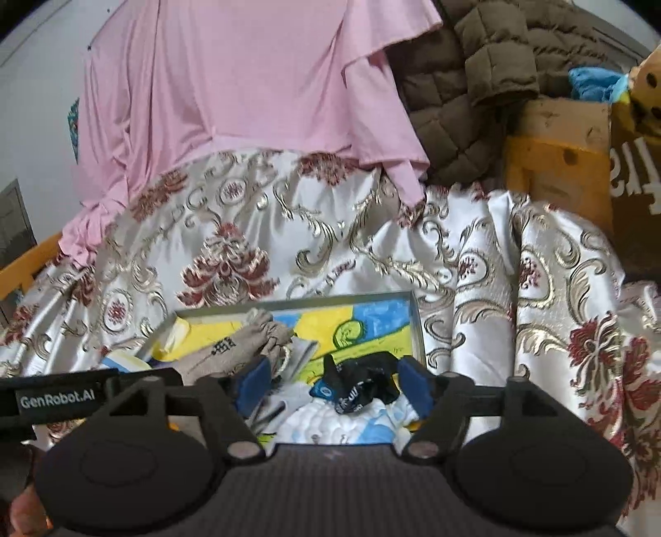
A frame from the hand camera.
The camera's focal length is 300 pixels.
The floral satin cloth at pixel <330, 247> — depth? The camera sees the floral satin cloth at pixel <330, 247> at a depth of 19.1 inches.
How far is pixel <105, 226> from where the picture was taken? The distance from the camera to pixel <105, 226> comes out to 26.1 inches.
